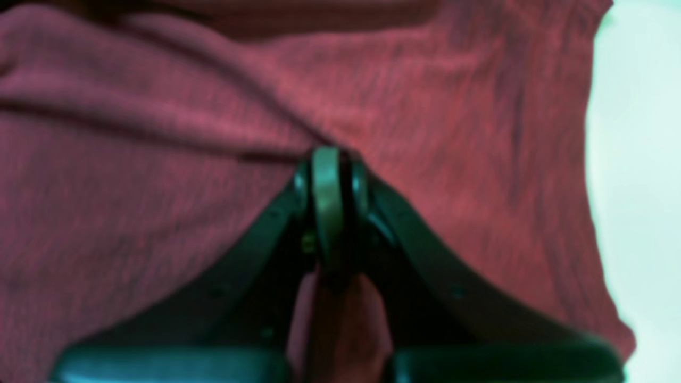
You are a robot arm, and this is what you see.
Q: Checking: how far is the spot at pixel (387, 39) from my camera right now, in cm?
A: 13
Q: The spot at pixel (142, 323) closer than the t-shirt near (160, 185)?
A: Yes
Q: How far away from the viewer does the spot at pixel (143, 232) sit, in cm?
A: 10
